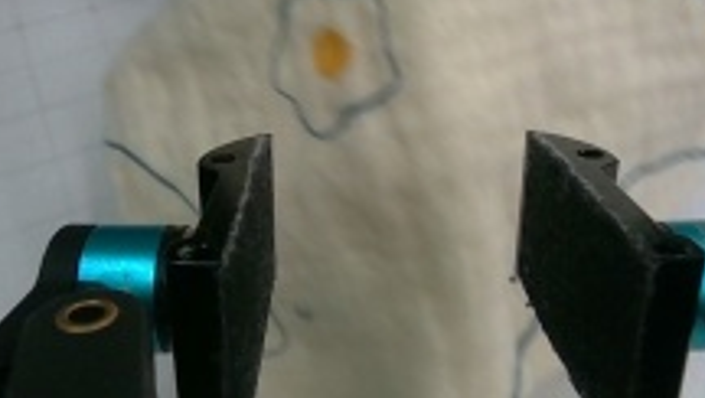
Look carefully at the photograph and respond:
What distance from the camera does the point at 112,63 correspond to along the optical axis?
0.213 metres

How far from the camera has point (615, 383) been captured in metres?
0.078

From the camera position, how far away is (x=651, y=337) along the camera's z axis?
7.3 cm

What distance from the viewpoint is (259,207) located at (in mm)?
93

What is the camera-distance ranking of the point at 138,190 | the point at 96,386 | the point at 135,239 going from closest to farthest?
the point at 96,386
the point at 135,239
the point at 138,190

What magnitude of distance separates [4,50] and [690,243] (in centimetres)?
20.7

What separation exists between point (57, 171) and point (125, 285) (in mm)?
127

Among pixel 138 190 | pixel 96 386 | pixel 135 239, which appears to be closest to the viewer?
pixel 96 386

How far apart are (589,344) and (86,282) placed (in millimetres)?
57

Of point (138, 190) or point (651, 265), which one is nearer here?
point (651, 265)

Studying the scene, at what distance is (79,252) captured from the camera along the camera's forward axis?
0.255ft

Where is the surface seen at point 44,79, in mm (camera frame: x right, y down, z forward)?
(-93, -36, 208)

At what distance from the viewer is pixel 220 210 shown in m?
0.081

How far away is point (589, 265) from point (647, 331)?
1.2cm

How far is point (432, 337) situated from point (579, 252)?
0.222 ft

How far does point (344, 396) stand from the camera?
0.153 metres

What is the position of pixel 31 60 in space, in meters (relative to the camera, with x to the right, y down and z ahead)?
(-0.099, -0.043, 0.213)

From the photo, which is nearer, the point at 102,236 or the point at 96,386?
the point at 96,386

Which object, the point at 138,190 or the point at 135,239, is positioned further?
the point at 138,190

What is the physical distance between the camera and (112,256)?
0.077 metres

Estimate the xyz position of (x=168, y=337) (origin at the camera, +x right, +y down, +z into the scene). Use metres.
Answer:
(-0.020, 0.015, 0.076)

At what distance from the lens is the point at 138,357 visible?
0.062 meters
